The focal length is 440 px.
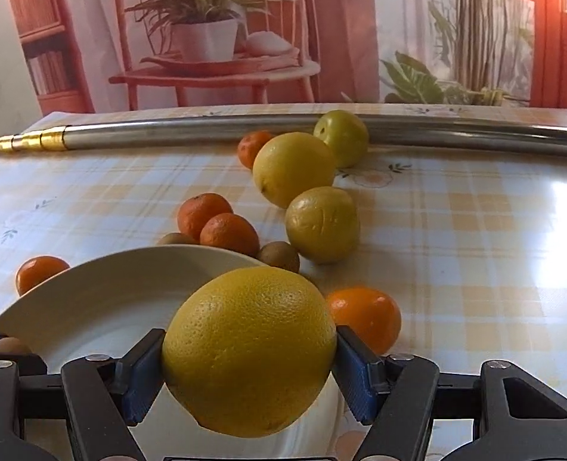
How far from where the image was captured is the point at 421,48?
71.0cm

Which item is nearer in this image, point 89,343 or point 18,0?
point 89,343

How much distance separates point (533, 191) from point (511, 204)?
0.101 ft

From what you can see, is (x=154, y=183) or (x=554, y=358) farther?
(x=154, y=183)

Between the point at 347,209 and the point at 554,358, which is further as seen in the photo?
the point at 347,209

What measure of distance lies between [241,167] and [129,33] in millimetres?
634

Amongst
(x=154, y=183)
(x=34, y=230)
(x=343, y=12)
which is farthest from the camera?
(x=343, y=12)

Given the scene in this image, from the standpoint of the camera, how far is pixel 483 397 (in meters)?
0.077

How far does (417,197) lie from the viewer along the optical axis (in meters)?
0.326

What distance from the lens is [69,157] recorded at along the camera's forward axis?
468 mm

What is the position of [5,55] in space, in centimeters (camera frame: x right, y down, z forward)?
(-81.7, -52.7, 106.5)

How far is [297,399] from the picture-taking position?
11.3 cm

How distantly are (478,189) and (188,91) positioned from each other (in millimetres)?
709

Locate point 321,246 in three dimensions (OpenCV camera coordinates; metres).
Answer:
(0.021, 0.009, 0.254)

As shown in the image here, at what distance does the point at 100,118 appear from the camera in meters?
0.599

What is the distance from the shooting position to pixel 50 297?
0.236 metres

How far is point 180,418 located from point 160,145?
1.071ft

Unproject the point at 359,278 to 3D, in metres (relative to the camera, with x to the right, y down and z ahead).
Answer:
(0.045, 0.028, 0.261)

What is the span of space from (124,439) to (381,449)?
0.134 feet

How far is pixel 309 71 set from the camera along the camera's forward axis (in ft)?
2.623

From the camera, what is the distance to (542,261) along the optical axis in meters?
0.251

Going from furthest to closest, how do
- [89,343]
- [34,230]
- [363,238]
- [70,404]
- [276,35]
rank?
[276,35] → [34,230] → [363,238] → [89,343] → [70,404]

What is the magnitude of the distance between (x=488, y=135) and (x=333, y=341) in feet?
1.031
